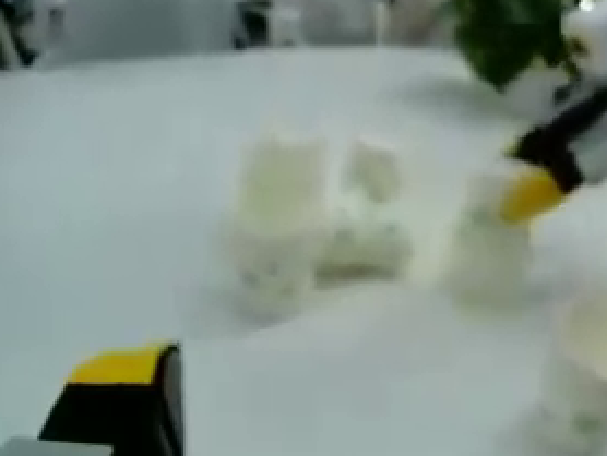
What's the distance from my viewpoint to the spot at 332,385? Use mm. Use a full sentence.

In this image, the depth of the spot at 332,385 is roughly 300mm.

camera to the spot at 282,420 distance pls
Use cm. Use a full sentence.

Seen from the camera, the spot at 282,420 lies at a depth of 27.5cm.

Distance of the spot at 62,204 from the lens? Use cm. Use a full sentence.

Measured from the camera, the spot at 62,204 is 47.2cm away.

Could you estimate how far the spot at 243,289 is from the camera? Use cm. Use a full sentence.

Measured from the camera, the spot at 243,289 is 38.2cm away.

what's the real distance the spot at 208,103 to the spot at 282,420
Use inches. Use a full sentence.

The distance of the spot at 208,103 from the spot at 282,420 is about 24.4in.

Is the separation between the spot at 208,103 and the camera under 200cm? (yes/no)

Yes.

